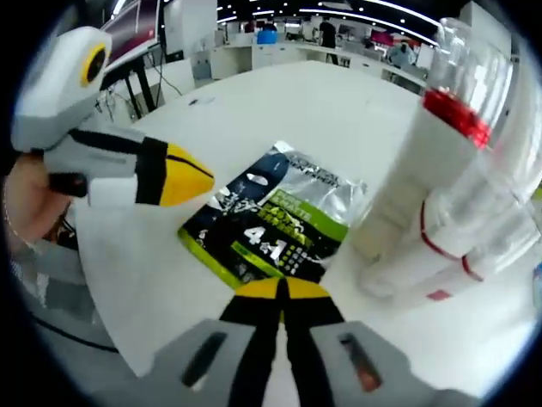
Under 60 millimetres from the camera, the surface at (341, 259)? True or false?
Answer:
False.
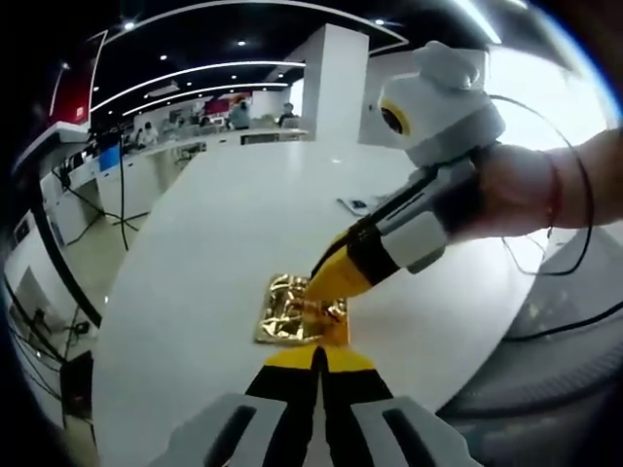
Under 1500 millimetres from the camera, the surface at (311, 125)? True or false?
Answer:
False.
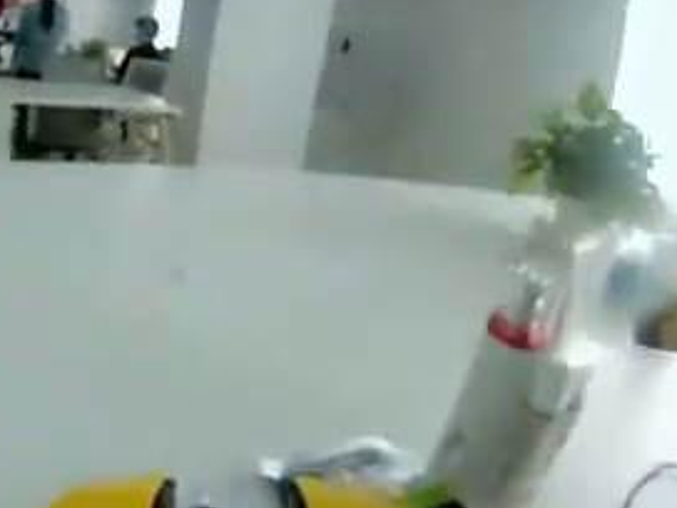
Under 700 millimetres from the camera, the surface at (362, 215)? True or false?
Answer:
False.
